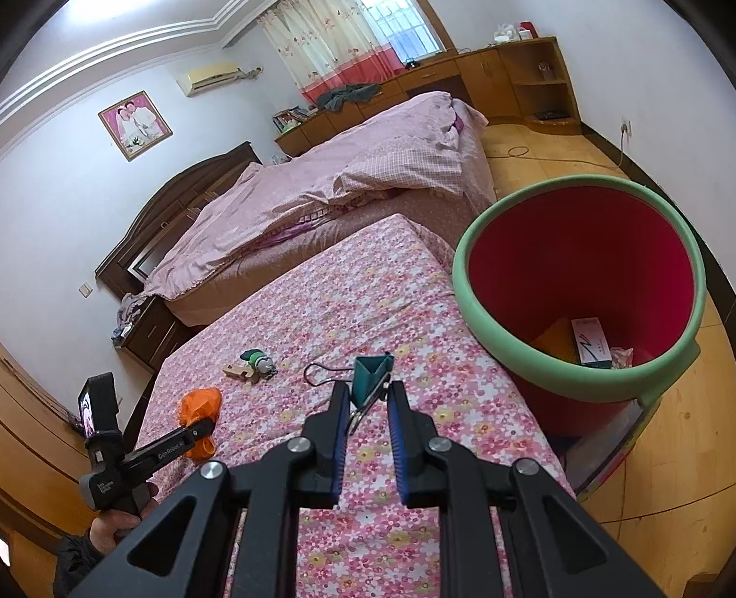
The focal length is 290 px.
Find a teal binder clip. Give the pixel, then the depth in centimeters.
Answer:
[372, 372], 11.7 centimeters

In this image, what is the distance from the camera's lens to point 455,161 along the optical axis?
65.5 cm

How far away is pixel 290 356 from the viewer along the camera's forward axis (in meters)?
0.300

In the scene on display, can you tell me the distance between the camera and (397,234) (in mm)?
375

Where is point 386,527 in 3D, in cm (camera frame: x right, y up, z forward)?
(1.1, -13.6, 13.3)

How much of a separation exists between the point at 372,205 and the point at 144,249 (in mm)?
1936

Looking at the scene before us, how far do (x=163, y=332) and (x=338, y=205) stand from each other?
151.0cm

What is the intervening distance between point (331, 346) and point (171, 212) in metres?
2.426

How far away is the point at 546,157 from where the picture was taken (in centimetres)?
144.3

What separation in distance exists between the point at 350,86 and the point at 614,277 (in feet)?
10.785

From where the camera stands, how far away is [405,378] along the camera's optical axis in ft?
0.690

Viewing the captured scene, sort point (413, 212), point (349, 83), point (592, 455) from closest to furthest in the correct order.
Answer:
point (592, 455)
point (413, 212)
point (349, 83)

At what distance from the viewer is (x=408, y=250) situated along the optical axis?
1.085 feet

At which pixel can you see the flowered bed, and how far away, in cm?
(318, 320), 31.8 cm

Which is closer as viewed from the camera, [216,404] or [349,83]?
[216,404]

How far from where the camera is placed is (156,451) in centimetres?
17.0

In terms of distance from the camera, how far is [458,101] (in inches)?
64.02

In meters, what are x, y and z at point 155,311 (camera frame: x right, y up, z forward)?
(-1.361, -0.059, 1.497)
